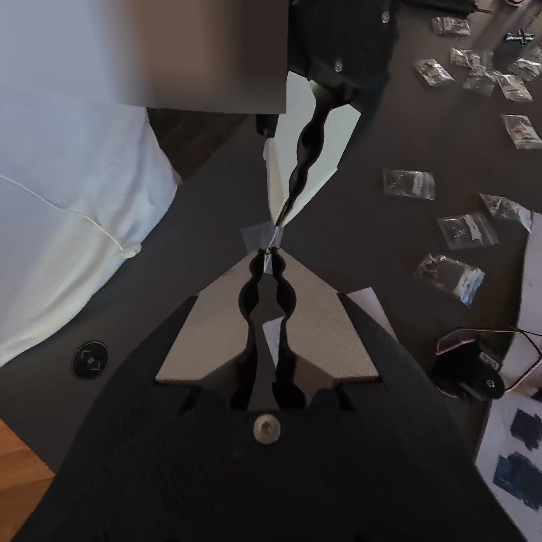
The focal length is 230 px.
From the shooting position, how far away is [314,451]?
0.047 m

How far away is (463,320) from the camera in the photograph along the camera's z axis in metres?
0.232

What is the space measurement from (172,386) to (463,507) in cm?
6.6

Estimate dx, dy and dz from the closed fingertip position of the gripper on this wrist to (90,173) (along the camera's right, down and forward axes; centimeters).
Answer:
(-14.1, -6.4, 2.7)

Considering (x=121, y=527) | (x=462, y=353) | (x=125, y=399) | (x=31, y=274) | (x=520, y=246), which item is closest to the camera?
(x=121, y=527)

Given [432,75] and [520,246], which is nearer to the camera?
[520,246]

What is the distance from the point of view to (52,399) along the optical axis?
0.204m

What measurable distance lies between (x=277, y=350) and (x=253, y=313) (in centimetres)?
4.4

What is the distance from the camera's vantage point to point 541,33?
1.274 feet

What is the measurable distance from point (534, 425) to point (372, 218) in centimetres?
23.6

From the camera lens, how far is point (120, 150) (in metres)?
0.201

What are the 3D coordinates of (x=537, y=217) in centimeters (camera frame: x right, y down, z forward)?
(31.8, -6.4, 27.1)

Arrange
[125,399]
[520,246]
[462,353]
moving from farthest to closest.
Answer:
[520,246]
[462,353]
[125,399]

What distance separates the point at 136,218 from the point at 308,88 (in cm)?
19.1

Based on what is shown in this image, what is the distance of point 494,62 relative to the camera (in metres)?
0.364

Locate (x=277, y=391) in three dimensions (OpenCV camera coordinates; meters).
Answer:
(0.006, 0.110, 0.208)

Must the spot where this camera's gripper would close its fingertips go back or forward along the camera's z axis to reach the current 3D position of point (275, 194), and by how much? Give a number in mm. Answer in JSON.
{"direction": "forward", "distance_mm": 27}

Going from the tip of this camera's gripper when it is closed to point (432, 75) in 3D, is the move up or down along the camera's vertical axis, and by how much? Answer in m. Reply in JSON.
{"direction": "up", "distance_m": 0.285}

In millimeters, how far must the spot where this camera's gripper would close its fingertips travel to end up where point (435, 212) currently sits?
239

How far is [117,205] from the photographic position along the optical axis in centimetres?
20.7

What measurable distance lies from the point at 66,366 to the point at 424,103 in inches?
21.56

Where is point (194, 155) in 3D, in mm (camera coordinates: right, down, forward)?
(-536, -805, 1591)

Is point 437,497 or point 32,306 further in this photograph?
point 32,306

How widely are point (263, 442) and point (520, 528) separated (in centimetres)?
28.7

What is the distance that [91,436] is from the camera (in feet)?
0.173

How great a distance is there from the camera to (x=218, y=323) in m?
0.082

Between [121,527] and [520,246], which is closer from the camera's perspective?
[121,527]
